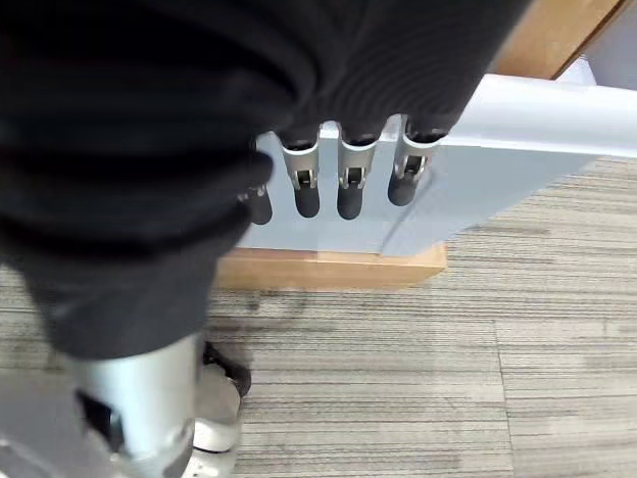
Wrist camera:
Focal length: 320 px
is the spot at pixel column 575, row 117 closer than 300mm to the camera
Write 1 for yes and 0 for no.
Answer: 1
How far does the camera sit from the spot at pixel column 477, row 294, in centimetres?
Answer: 62.5cm from the camera.
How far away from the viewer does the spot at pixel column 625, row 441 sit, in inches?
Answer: I'd say 23.3in.
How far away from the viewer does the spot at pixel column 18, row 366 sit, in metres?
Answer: Around 0.454m.
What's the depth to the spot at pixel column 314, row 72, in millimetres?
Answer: It's about 68mm away.
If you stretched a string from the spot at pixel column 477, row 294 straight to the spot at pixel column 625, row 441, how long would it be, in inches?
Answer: About 15.1in.
